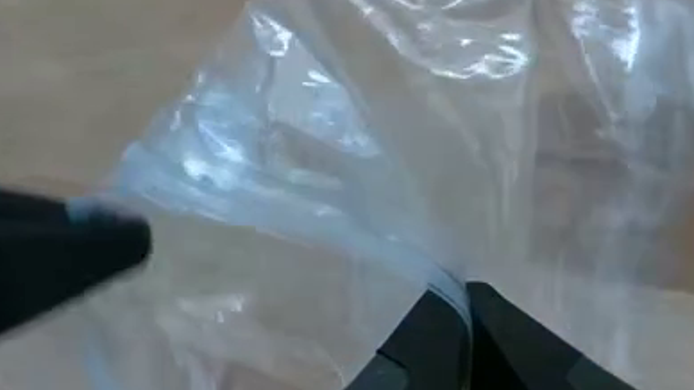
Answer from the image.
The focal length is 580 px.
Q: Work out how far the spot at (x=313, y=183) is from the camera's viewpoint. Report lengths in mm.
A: 188 millimetres
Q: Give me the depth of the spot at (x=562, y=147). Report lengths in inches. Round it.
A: 5 inches
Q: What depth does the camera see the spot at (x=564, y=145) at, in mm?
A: 137 millimetres
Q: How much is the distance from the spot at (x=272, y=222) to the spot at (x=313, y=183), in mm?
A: 24 millimetres
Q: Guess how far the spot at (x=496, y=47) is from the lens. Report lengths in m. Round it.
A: 0.15 metres
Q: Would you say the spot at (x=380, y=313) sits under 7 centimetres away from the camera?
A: Nope
